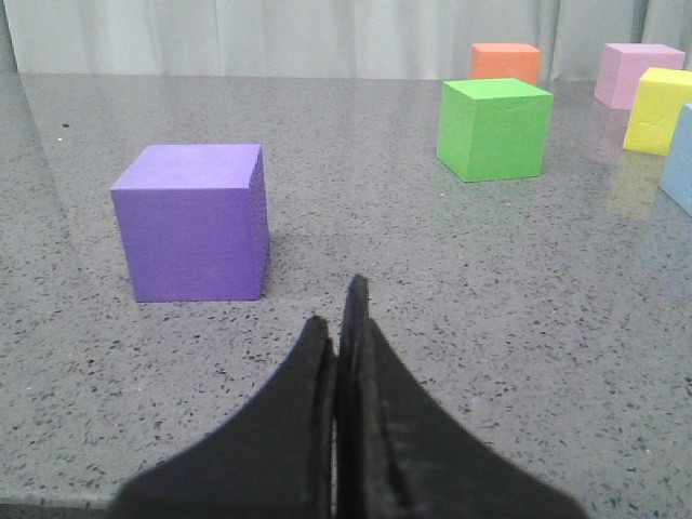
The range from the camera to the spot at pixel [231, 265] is 9.8 inches.
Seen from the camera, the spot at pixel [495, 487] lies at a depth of 2.4 inches.
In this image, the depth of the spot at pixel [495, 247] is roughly 12.1 inches.
